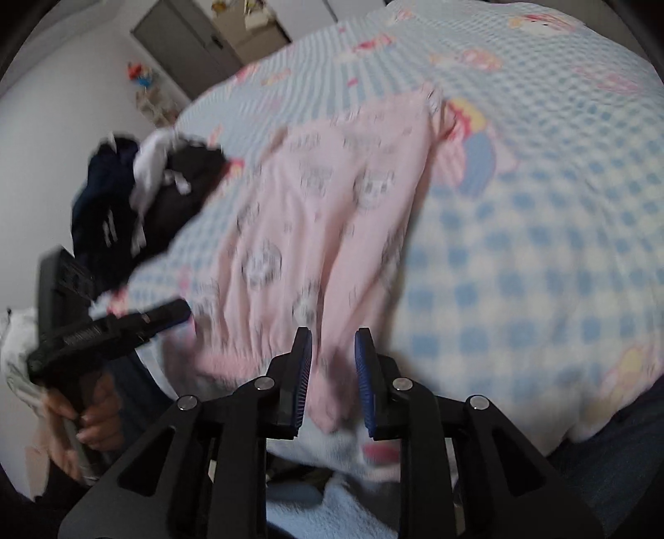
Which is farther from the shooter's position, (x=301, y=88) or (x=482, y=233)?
(x=301, y=88)

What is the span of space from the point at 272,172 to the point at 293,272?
0.557ft

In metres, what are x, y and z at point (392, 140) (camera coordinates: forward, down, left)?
(0.231, -0.135, -0.064)

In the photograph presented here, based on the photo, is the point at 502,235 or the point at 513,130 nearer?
the point at 502,235

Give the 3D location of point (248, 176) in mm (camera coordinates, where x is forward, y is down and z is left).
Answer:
(350, -145, 122)

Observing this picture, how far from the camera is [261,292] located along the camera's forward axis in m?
0.209

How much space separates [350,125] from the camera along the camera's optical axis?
0.285 metres

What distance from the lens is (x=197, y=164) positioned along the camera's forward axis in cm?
38.4

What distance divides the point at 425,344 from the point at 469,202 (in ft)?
0.353

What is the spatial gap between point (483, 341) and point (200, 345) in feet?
0.792

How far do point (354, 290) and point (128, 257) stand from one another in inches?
16.36

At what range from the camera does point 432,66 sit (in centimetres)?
32.5

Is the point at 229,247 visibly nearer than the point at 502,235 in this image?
No

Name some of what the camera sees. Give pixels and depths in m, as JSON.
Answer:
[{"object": "trousers", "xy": [315, 231], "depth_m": 0.208}]

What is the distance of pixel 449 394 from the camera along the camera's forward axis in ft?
0.392

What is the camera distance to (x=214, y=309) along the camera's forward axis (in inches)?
9.29

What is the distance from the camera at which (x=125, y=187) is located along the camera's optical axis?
311mm

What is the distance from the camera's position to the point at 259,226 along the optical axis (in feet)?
0.831
